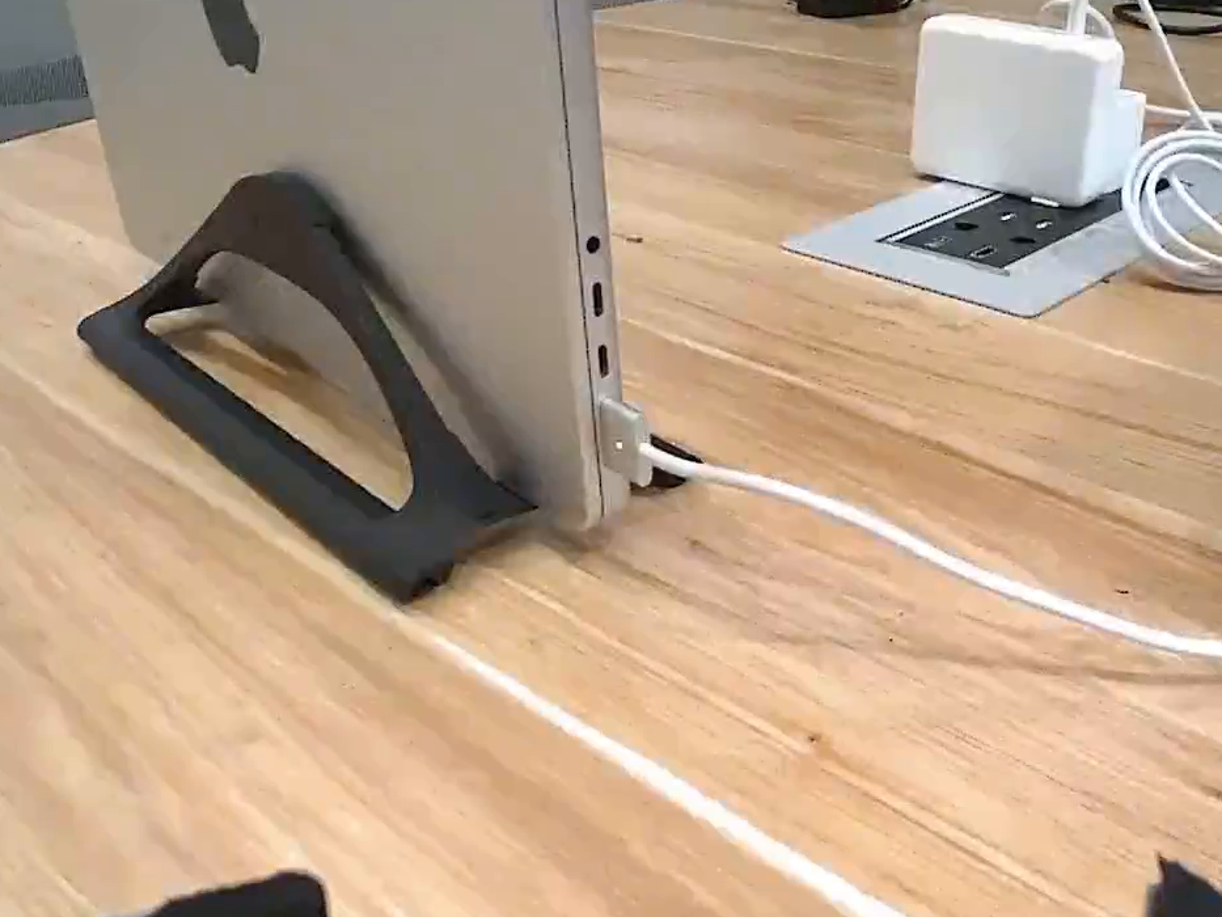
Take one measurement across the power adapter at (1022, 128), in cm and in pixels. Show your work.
Physical span ~ 7.5 cm
Endpoints: (1012, 192), (1040, 25)
Apparent span = sqrt((1040 - 1012)**2 + (192 - 25)**2) = 169 px
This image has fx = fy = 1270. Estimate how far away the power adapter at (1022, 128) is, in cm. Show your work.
Depth = focal length * physical span / apparent span = 1270 * 7.5 / 169 = 56.4 cm
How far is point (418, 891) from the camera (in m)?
0.231
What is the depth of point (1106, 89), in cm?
54.9
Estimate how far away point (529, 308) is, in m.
0.290
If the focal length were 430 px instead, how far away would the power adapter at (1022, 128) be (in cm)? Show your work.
Depth = focal length * physical span / apparent span = 430 * 7.5 / 169 = 19.1 cm
